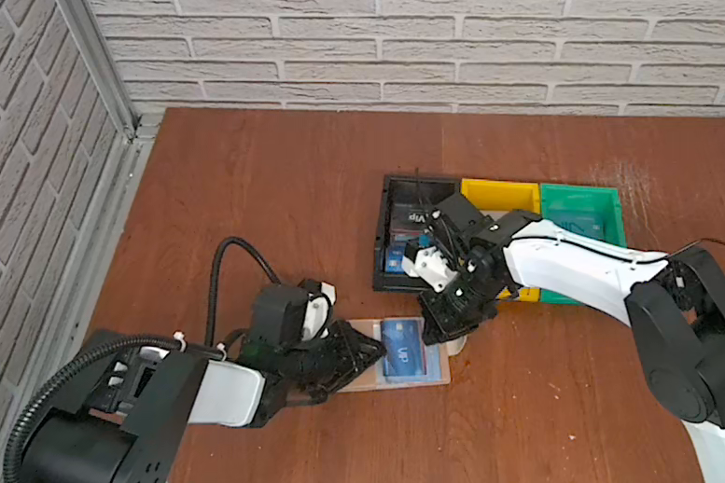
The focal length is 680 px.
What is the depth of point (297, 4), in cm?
109.9
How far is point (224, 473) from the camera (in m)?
0.848
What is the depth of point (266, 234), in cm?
108.3
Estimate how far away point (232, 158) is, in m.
1.180
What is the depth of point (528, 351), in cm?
96.2
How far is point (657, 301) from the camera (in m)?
0.561
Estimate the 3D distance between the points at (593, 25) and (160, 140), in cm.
78.4
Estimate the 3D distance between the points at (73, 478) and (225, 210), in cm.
68.1
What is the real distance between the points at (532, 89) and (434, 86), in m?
0.180
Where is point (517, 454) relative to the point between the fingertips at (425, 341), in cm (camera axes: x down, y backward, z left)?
12.5, 9.0, -11.7
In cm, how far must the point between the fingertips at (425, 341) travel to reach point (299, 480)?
24.5
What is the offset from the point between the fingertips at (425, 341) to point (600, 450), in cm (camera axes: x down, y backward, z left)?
12.1, 8.7, -22.4
